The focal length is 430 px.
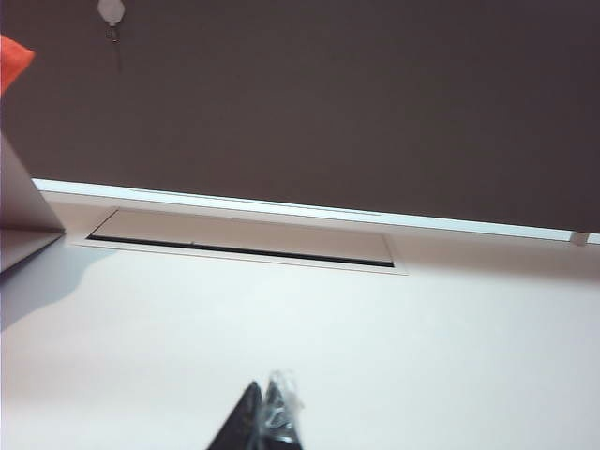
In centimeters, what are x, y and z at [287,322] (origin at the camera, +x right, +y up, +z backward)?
(-1.7, -9.3, -40.2)

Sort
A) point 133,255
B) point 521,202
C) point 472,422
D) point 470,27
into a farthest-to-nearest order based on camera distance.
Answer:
point 521,202 > point 470,27 > point 133,255 > point 472,422

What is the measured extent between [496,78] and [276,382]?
1.532ft

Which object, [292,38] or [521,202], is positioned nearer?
[292,38]

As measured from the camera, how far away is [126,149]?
59.1cm

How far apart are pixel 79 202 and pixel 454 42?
54.2cm

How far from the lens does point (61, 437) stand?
26.8 cm

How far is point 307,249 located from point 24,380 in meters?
0.32

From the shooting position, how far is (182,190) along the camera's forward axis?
617 mm

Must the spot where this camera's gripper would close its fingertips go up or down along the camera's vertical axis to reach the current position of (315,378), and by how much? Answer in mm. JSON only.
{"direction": "down", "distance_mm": 86}

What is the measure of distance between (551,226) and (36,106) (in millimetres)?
748

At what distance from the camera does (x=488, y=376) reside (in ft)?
1.20

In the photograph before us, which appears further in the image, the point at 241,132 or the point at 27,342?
the point at 241,132

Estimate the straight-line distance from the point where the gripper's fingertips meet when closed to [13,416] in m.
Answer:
0.27

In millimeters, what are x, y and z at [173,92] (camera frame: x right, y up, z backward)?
(-172, 171, -559)

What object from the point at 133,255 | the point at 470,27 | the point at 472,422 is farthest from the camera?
the point at 470,27

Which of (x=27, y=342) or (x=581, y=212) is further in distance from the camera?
(x=581, y=212)

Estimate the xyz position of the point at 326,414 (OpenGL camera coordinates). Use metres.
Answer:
(0.015, -0.137, -0.308)

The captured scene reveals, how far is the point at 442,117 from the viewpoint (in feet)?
1.89

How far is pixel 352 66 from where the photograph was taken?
54.6 centimetres

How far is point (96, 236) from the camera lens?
1.690ft

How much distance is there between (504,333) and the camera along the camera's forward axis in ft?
1.39

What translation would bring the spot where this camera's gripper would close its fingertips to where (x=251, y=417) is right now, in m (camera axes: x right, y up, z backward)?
(-0.001, 0.000, 0.013)

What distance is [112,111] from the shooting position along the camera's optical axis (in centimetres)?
56.8

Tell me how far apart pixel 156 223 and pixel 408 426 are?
402 millimetres

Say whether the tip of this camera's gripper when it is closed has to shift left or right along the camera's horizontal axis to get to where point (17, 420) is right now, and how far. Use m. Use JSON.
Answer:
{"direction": "left", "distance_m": 0.177}

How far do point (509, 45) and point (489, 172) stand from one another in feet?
0.55
